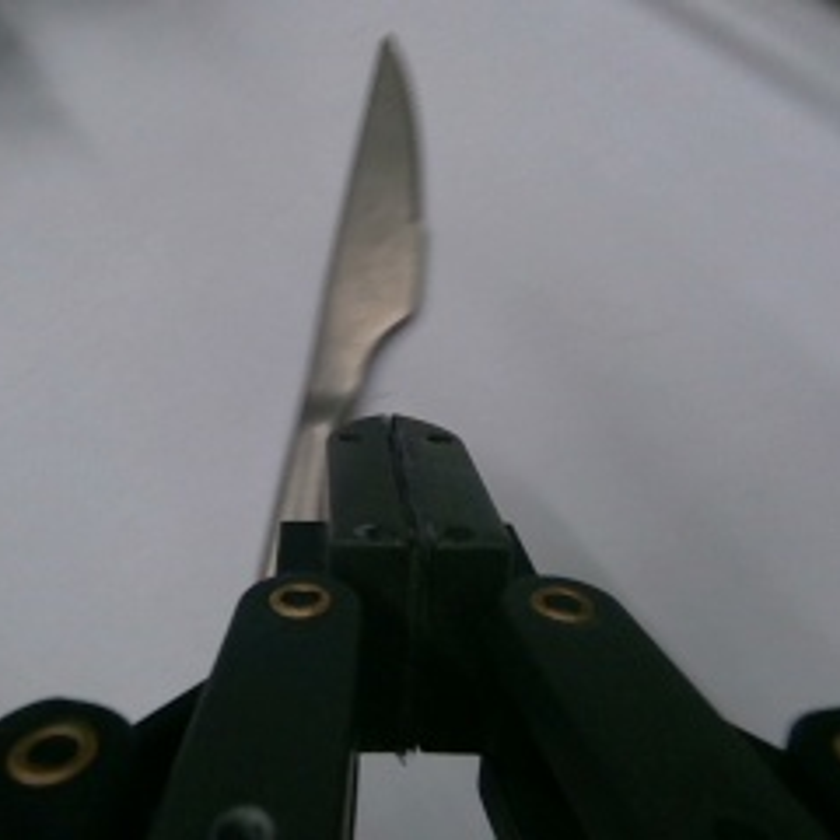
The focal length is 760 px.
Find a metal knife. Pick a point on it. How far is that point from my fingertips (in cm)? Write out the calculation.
Where the fingertips would meet: pixel (370, 464), depth ~ 11.2 cm
Metal knife: pixel (376, 271), depth ~ 17.4 cm
Ahead = object depth - fingertip depth = 17.4 - 11.2 = 6.2 cm
Right of the fingertips ~ 0.6 cm
Down from the fingertips ~ -4.1 cm
Straight-line distance = sqrt(ahead**2 + right**2 + down**2) = sqrt(6.2**2 + 0.6**2 + (-4.1)**2) = 7.5 cm
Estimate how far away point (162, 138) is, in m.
0.211
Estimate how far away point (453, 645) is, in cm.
7.5
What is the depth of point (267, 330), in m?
0.173
